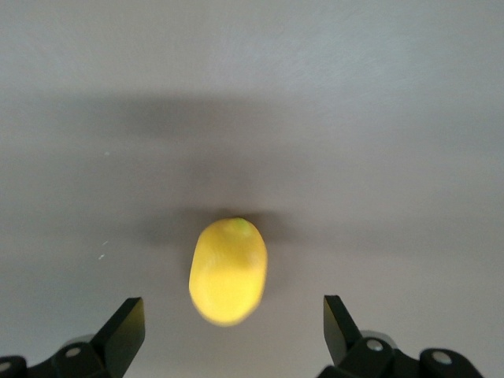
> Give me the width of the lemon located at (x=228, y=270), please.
5.7 cm
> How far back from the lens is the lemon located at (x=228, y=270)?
21.9 cm
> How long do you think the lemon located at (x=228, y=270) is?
8.6 cm
